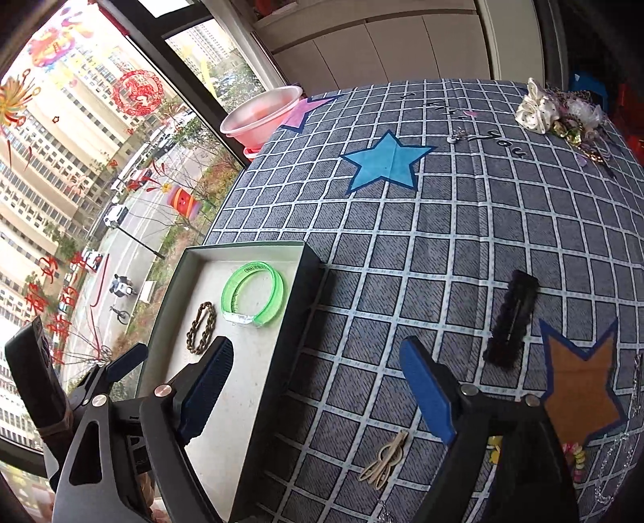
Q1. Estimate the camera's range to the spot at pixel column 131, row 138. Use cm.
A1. 66.7 cm

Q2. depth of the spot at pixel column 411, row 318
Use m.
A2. 0.189 m

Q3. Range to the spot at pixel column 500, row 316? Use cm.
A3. 15.2 cm

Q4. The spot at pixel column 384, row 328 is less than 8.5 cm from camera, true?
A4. no

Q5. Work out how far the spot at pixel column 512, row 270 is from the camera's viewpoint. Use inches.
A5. 6.3 in

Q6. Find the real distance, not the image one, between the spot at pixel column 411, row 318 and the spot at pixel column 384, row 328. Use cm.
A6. 2.4 cm

